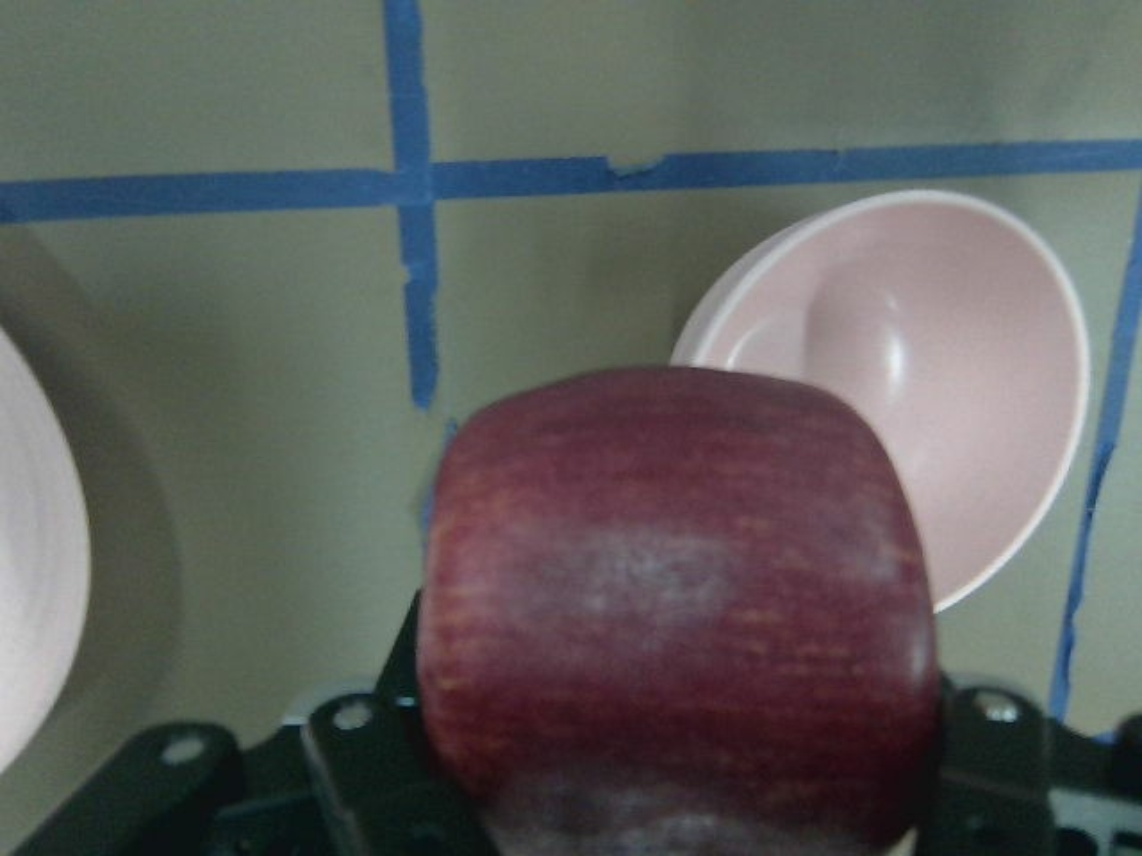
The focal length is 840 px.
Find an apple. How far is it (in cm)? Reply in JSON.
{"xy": [675, 637], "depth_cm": 10.0}
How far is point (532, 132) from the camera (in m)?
0.230
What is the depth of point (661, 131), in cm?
23.7
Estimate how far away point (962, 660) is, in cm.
32.1
